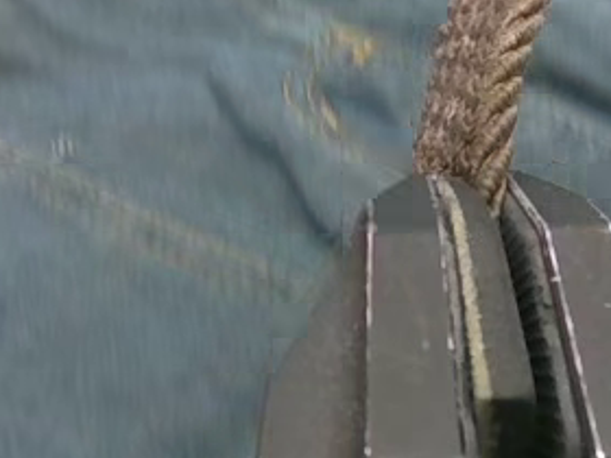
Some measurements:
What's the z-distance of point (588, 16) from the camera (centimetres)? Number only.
24.1
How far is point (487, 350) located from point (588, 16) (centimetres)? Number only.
20.2
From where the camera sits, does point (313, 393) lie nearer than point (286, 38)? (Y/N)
Y.
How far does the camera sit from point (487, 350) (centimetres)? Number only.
6.4
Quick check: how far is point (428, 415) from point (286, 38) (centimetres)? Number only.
22.5
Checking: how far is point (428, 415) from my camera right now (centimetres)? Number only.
5.9
